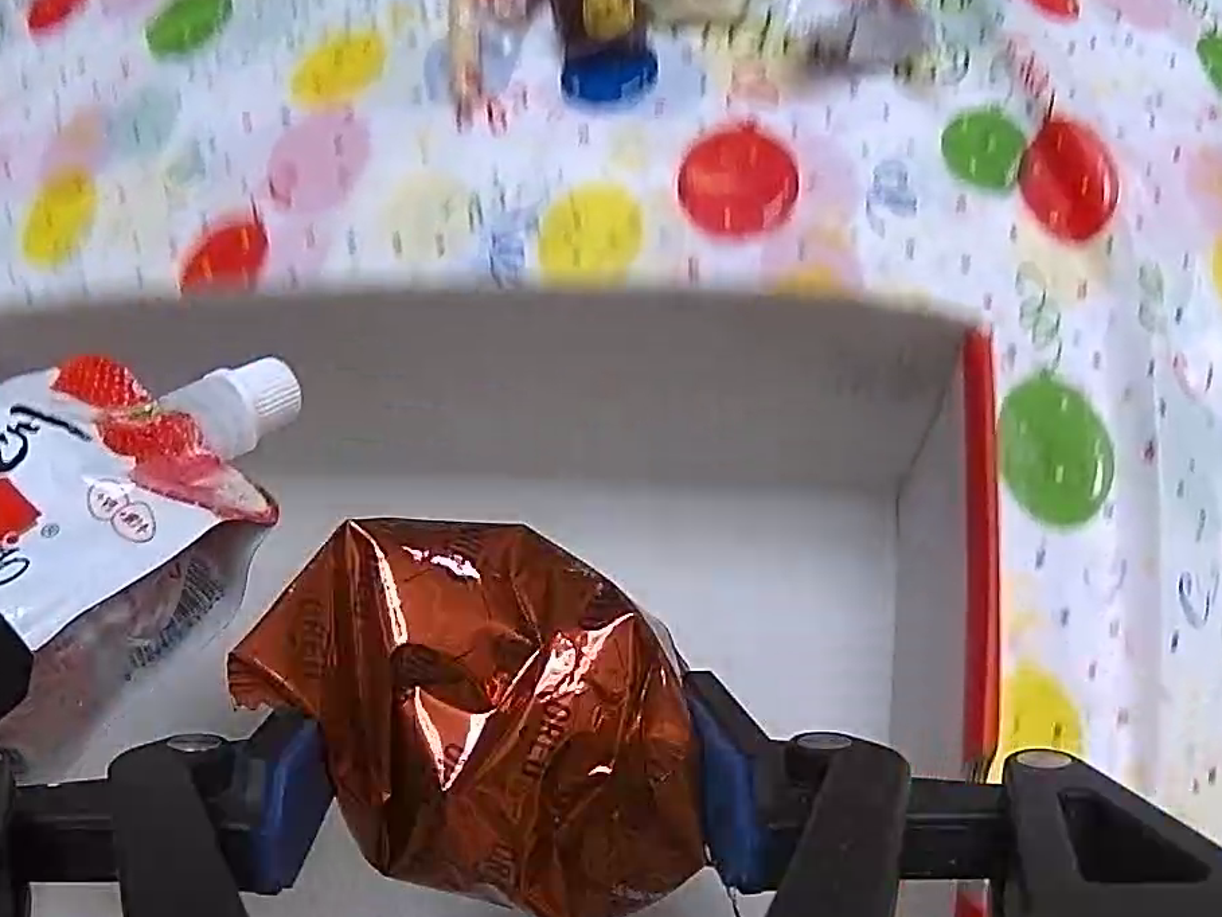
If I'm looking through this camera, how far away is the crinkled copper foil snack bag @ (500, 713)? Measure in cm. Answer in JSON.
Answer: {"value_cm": 12.6}
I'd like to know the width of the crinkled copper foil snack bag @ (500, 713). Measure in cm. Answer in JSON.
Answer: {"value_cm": 6.7}
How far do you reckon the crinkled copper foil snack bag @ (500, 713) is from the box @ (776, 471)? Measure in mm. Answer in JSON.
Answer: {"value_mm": 181}
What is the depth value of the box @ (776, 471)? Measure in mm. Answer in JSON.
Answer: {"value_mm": 287}
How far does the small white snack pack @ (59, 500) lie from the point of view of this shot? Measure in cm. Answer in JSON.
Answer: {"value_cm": 16.2}
